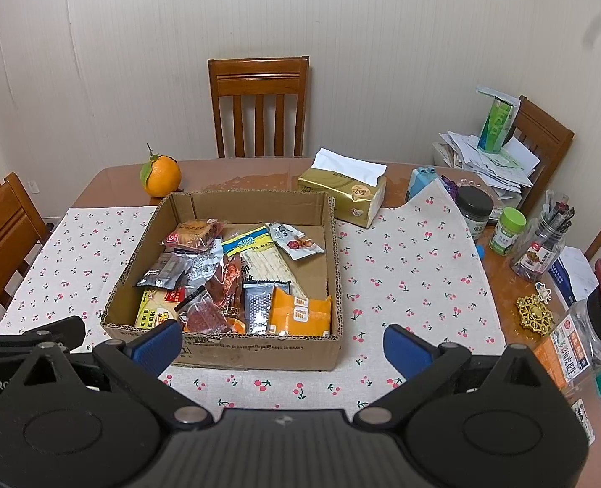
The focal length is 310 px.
Is the long cracker pack seen at x=267, y=260 nearer to the camera than the orange packet seen at x=301, y=313, or the other way round?
orange packet
Is the gold tissue box seen at x=343, y=191 nearer to the camera than pixel x=85, y=108, or the other way round?
gold tissue box seen at x=343, y=191
Is the pen jar seen at x=543, y=241 nearer to the camera than the open cardboard box seen at x=253, y=352, or the other way round?
open cardboard box
Is pixel x=347, y=338 nearer to the camera than pixel x=62, y=69, or the other way round?
pixel x=347, y=338
Is pixel x=246, y=137 nearer to the camera than pixel x=211, y=302, or the other way round?
pixel x=211, y=302
Is pixel x=468, y=61 nearer to the camera than pixel x=167, y=332, or the other way round?
pixel x=167, y=332
